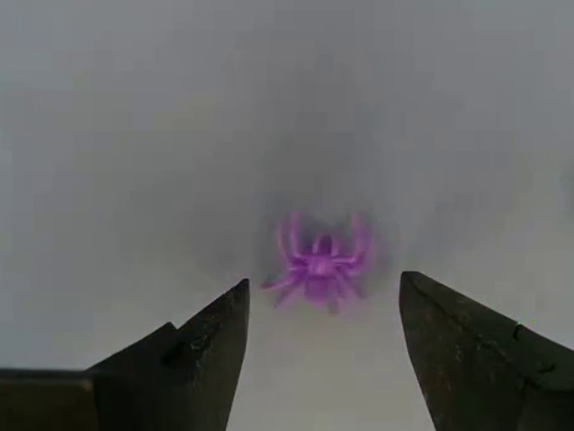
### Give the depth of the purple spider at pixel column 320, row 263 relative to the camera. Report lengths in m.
0.111

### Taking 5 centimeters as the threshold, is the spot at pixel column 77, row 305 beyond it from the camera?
yep

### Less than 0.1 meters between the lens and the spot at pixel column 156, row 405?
yep

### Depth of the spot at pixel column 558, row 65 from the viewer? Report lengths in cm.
9.7

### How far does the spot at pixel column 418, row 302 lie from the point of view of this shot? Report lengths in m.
0.092

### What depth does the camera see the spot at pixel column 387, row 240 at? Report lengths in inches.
4.4

